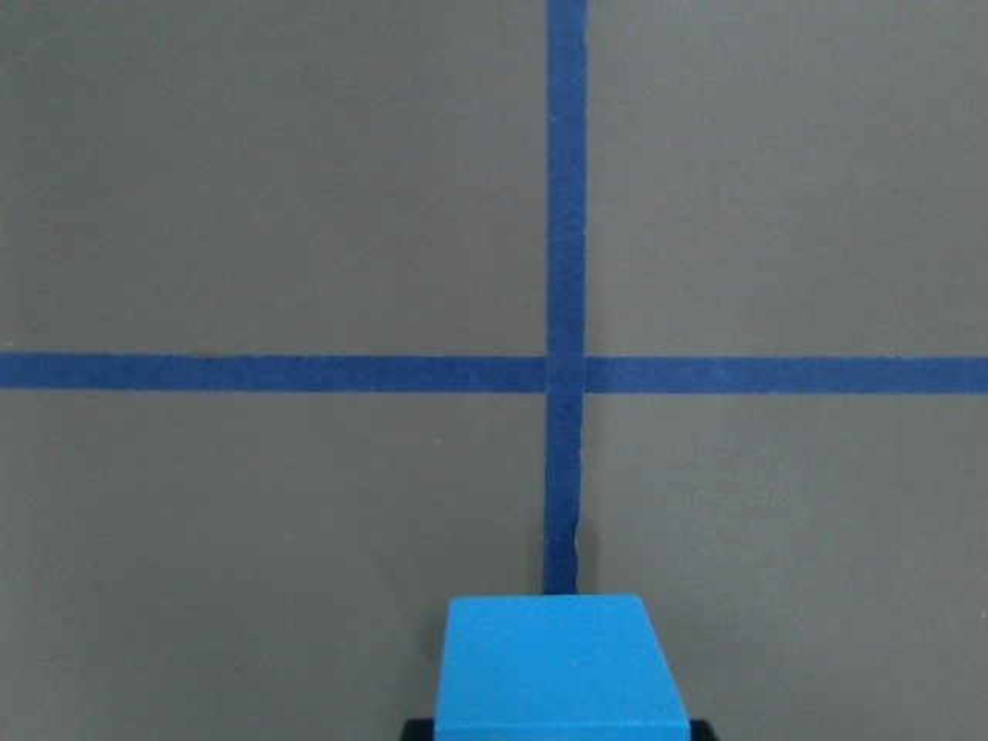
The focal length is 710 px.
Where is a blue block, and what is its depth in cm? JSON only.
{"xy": [567, 667], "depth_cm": 14.7}
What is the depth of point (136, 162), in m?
0.182
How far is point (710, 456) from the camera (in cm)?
19.4
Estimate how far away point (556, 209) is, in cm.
18.3
